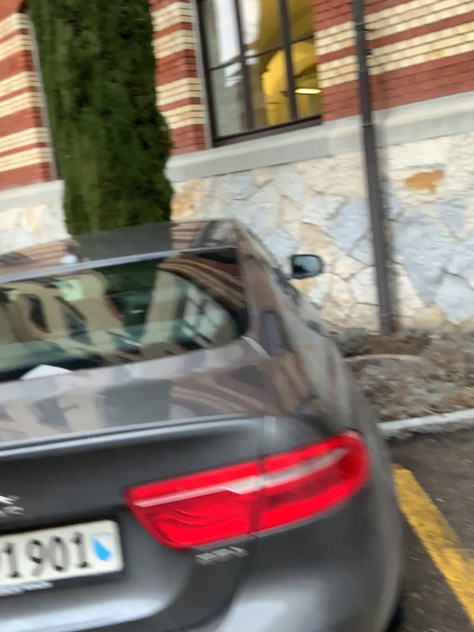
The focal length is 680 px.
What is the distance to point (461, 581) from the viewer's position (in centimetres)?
243

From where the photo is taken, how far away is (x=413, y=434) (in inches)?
147

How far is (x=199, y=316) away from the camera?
2.02m

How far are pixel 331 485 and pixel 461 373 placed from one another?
117 inches

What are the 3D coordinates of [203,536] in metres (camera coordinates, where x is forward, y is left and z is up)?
(1.36, 0.07, -0.44)

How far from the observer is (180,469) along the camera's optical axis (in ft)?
4.38

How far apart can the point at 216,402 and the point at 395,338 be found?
341 centimetres

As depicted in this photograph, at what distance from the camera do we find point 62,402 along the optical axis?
4.72 feet

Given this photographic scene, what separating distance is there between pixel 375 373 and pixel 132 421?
3045 mm

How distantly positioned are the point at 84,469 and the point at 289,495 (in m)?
0.41

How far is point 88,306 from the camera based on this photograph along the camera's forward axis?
6.77 ft

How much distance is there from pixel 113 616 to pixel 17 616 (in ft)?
0.66

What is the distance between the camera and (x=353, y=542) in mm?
1566

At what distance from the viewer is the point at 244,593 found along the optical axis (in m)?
1.38

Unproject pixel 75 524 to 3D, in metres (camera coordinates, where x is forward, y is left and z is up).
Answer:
(1.38, 0.33, -0.42)

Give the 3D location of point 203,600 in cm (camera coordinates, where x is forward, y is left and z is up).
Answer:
(138, 7, -57)

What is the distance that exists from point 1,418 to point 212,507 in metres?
0.46

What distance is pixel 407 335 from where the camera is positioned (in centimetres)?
476
